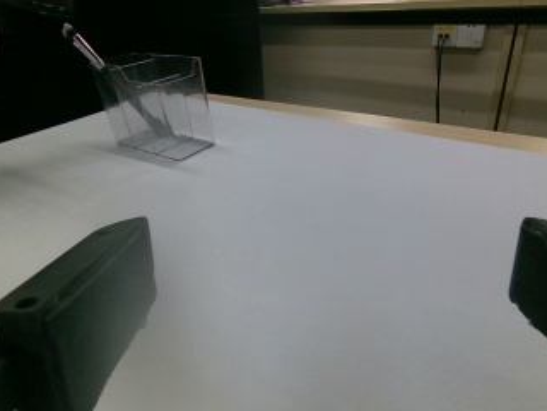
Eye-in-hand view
- Range to the thin dark pen at (84, 48)? Use centimeters. Digits only.
= 42.6
- How far off is the spot at (70, 180) from whoever took this picture? Use centimeters. Digits only.
= 40.8
- Is the spot at (170, 389) nearer to the point the photo was taken from than the spot at (329, 67)?
= Yes.
- Give me the depth of the spot at (279, 252). Use centimeters. Digits only.
= 26.6
- Can you tell me which is farther away, the spot at (443, 350) or the spot at (224, 146)?
= spot at (224, 146)
- Give the depth of the spot at (320, 317) relative to the camera. Use centimeters. Digits only.
= 21.1
- I want to know how far the thin dark pen at (84, 48) is from the spot at (170, 389). Use centimeters. Digits only.
= 39.2
